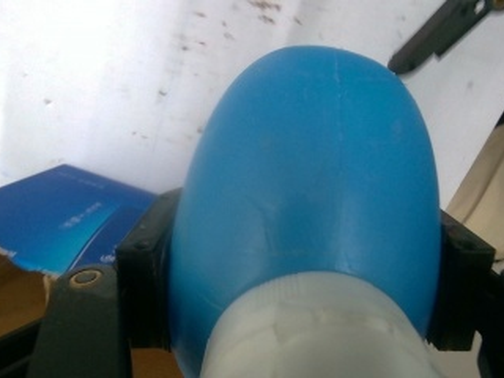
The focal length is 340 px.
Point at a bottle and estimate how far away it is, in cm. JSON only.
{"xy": [314, 189], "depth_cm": 6.7}
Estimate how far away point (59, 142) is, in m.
0.35
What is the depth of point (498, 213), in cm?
42.4
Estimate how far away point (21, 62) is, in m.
0.33
